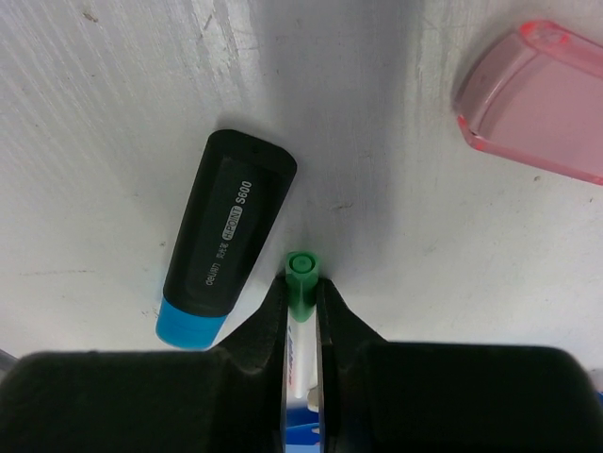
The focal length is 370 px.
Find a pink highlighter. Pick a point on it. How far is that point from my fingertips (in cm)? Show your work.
Where the fingertips would meet: pixel (301, 287), depth ≈ 14.9 cm
Pink highlighter: pixel (529, 104), depth ≈ 7.4 cm
Forward = object depth - fingertip depth = 7.4 - 14.9 = -7.5 cm
Right of the fingertips ≈ 4.7 cm
Down from the fingertips ≈ -4.8 cm
Total distance = sqrt(forward^2 + right^2 + down^2) = sqrt((-7.5)^2 + 4.7^2 + (-4.8)^2) = 10.1 cm
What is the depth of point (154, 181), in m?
0.109
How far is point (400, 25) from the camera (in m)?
0.074
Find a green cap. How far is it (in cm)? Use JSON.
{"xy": [302, 263], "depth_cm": 13.1}
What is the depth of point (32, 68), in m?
0.085
